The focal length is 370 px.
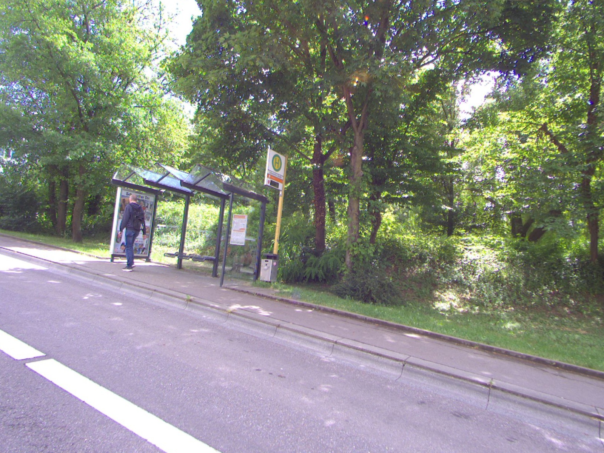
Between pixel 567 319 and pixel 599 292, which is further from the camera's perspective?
pixel 599 292

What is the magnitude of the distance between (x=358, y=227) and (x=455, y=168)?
3931 mm

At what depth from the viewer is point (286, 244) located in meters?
14.8

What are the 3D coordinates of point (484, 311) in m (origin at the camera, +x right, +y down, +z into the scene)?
(4.92, 2.20, 9.97)

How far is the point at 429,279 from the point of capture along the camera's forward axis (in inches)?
468

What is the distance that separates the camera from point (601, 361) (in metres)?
5.91

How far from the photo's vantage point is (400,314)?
7779 millimetres

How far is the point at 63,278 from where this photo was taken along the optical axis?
8.16 m

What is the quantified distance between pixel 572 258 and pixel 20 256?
55.6 ft

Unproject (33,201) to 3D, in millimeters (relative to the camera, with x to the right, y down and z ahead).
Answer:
(-13808, -1252, 19186)

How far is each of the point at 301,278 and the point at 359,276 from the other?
3.09 metres

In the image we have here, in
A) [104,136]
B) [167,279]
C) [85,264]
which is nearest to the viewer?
[167,279]

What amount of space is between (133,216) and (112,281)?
6.77 ft

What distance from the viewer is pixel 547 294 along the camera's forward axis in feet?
34.4

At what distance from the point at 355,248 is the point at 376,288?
1117 millimetres

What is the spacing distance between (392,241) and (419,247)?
3.49 feet

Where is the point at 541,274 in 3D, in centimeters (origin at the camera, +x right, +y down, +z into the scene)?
(736, 143, 1143)

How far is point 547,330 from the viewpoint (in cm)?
846

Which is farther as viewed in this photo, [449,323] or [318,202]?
[318,202]

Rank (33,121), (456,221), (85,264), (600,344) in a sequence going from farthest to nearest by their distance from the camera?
(456,221) → (33,121) → (85,264) → (600,344)

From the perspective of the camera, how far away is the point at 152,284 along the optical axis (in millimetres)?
8058

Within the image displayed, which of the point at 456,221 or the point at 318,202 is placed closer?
the point at 318,202

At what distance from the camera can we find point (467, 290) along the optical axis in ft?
37.0
